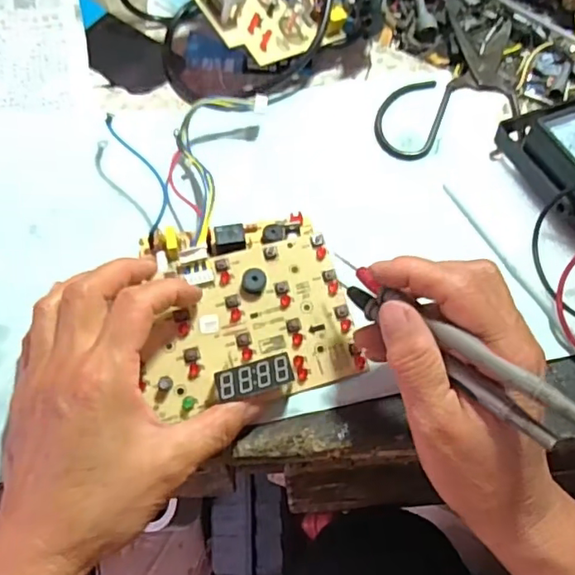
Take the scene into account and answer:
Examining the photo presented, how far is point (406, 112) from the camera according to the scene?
437 mm

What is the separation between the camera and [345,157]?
1.374 ft

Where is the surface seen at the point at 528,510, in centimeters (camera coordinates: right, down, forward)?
(10.9, 10.1, 25.8)

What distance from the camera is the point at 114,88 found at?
45.8 cm

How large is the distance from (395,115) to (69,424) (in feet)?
1.03

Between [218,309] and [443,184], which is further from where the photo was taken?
[443,184]

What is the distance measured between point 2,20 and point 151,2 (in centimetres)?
12.2

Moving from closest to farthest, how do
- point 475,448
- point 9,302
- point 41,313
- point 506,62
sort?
point 475,448, point 41,313, point 9,302, point 506,62

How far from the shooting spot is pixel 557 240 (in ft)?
1.22

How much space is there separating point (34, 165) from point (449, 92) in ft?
1.03

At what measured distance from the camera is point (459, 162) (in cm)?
41.2

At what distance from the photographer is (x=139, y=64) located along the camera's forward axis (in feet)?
1.56

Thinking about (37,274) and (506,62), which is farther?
(506,62)

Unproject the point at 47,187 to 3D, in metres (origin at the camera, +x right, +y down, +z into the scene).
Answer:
(-0.160, -0.067, 0.398)

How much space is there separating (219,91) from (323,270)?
20.2 centimetres

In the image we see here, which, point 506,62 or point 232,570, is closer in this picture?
point 506,62

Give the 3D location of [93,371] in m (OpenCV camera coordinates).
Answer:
(-0.087, 0.038, 0.271)

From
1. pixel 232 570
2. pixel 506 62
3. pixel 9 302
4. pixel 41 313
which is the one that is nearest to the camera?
pixel 41 313

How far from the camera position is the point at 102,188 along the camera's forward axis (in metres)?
0.40

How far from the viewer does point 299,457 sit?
31.3 centimetres

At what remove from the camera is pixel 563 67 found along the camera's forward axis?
461mm

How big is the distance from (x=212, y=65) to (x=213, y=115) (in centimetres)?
6.8

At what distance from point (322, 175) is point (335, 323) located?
124 mm
